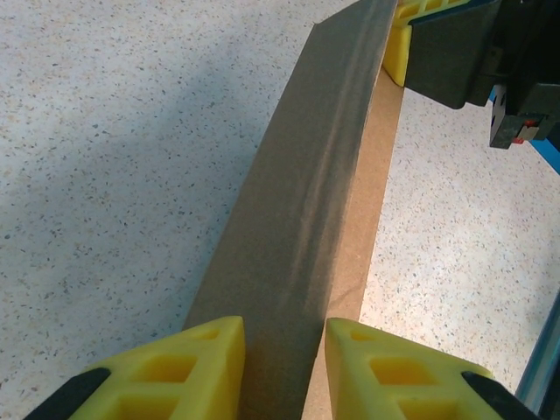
> Robot, is the cardboard at (271,273) under 5 cm from your finger tips?
Yes
